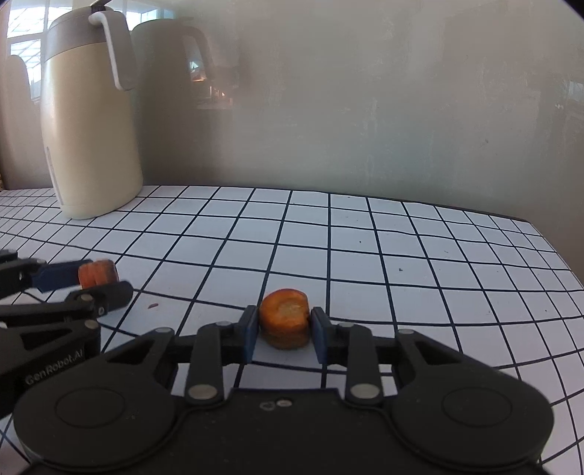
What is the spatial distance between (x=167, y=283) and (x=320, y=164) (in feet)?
0.848

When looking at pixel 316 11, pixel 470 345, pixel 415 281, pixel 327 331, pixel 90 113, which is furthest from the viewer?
pixel 316 11

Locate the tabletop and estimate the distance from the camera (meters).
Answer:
(402, 233), 0.270 meters

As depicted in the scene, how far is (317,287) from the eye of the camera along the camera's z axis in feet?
0.661

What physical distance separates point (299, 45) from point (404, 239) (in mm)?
266

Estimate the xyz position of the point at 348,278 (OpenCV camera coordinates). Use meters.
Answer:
(0.044, 0.032, 0.210)

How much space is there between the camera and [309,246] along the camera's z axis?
246mm

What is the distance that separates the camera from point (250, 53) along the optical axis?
0.301 m

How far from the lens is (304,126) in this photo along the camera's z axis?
1.137 feet

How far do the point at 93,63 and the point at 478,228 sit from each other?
19.60 inches

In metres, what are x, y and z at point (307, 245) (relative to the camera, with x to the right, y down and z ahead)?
(0.014, 0.007, 0.246)

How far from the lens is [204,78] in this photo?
32.2 centimetres

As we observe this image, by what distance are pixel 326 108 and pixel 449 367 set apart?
1.106 ft

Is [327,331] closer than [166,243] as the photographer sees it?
Yes

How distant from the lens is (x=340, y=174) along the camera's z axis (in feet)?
1.226

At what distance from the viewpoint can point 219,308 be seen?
0.180 metres

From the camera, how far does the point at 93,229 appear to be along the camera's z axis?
25.9cm

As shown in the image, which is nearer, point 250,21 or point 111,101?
point 111,101
